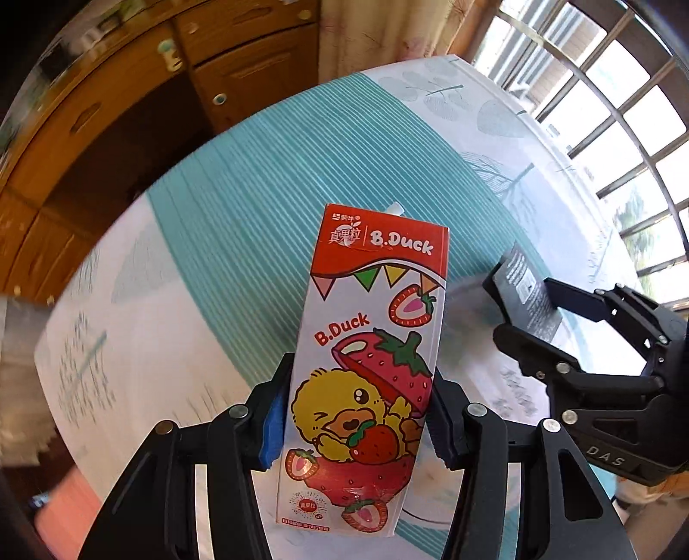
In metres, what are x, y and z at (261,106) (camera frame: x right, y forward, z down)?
(-0.269, 0.590, -0.538)

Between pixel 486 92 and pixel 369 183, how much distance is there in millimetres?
231

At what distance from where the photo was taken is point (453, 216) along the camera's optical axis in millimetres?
181

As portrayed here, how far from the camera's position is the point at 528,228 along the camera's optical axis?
0.190 m

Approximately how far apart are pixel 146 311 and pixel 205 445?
140 mm

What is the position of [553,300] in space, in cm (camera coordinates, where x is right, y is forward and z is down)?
(14.7, 15.7, 0.5)

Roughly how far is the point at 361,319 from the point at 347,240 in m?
0.031

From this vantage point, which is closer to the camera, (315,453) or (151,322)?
(315,453)

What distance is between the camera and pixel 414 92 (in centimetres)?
20.6

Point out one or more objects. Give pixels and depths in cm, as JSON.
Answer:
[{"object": "strawberry milk carton", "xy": [374, 327], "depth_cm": 9.4}]

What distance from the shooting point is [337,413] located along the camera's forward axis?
8.7 centimetres

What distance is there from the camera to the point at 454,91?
0.216 metres

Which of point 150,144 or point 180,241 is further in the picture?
point 150,144

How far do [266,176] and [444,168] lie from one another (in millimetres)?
138

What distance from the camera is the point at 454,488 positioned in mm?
145

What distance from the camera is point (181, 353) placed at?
0.146m

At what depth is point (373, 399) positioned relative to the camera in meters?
0.088
